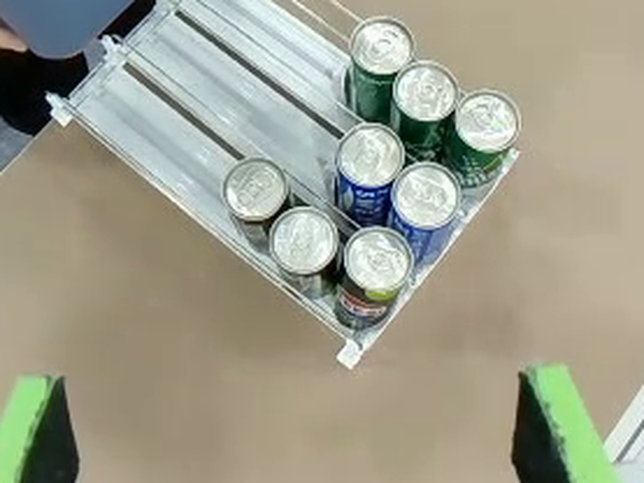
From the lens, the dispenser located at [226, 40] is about 32 inches away.
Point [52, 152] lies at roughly 31 inches from the camera.
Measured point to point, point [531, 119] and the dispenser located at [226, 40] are 12 inches apart.
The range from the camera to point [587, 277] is 29 inches.
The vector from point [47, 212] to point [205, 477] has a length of 11 inches.
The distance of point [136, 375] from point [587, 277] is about 16 inches.
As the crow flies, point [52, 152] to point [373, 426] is 16 inches.
